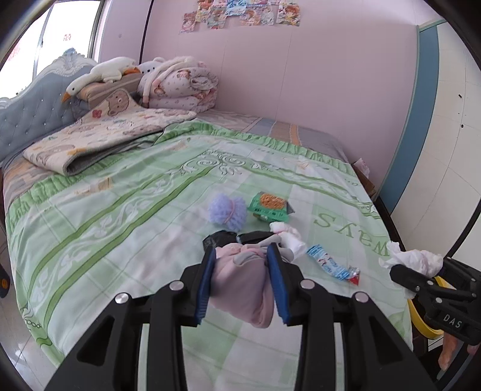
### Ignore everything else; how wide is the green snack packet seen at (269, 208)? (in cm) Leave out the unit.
5.2

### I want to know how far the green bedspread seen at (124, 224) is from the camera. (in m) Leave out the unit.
0.284

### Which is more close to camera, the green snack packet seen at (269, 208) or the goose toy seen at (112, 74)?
green snack packet

